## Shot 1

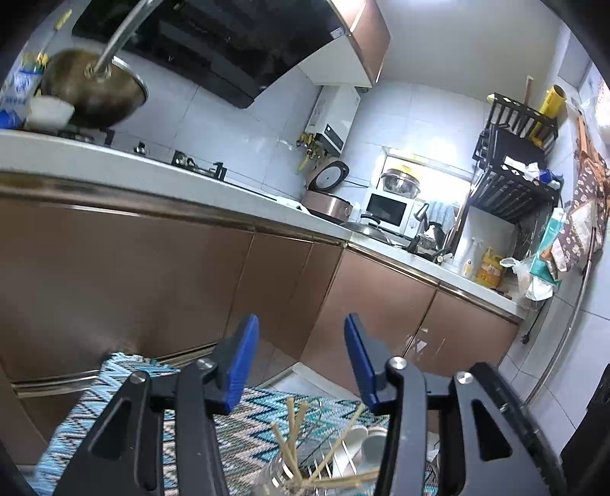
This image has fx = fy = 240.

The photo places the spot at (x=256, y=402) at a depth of 0.350 m.
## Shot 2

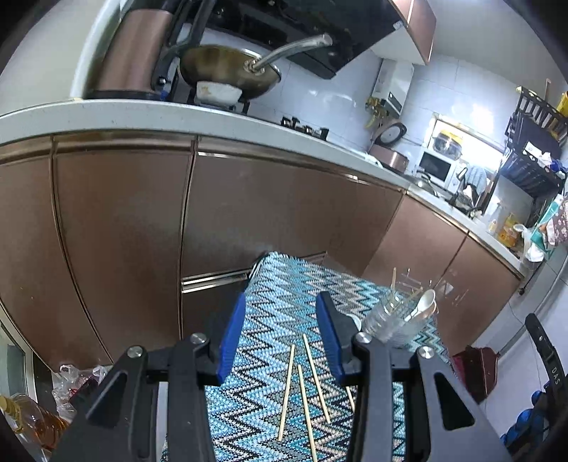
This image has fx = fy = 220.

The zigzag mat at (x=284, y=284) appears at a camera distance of 0.532 m.
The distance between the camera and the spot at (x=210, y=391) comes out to 0.253 m.
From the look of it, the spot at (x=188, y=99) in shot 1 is 0.698 m from the camera.
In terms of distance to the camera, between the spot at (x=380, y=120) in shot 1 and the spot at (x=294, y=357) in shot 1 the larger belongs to the spot at (x=380, y=120) in shot 1.
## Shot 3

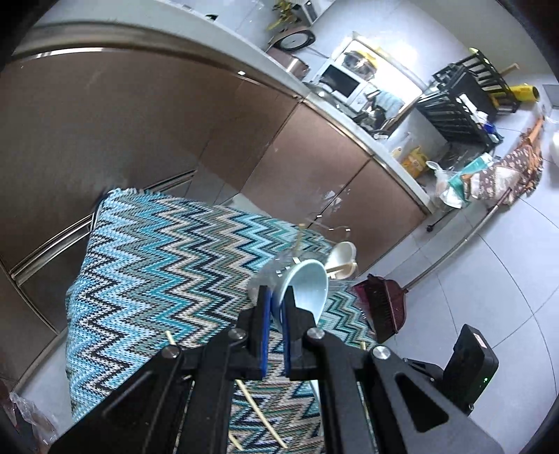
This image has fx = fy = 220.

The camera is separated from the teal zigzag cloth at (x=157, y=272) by 0.286 m.
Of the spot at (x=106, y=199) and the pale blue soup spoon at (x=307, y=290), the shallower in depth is the pale blue soup spoon at (x=307, y=290).
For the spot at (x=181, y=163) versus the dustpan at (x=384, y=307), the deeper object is the dustpan at (x=384, y=307).
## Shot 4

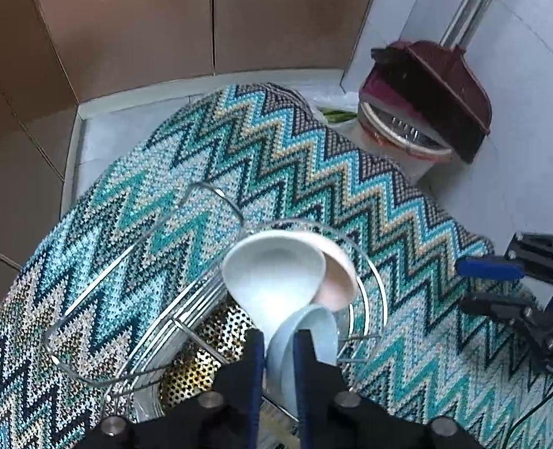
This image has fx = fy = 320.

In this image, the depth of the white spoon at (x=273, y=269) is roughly 0.131 m.
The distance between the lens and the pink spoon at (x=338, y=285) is 0.135 m.
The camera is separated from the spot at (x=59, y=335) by 0.214 m.
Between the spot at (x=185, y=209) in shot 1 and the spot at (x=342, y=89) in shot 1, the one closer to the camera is the spot at (x=185, y=209) in shot 1.
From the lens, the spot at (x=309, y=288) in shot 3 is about 0.129 m away.
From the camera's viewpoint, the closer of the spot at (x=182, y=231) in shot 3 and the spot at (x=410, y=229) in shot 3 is the spot at (x=182, y=231) in shot 3.
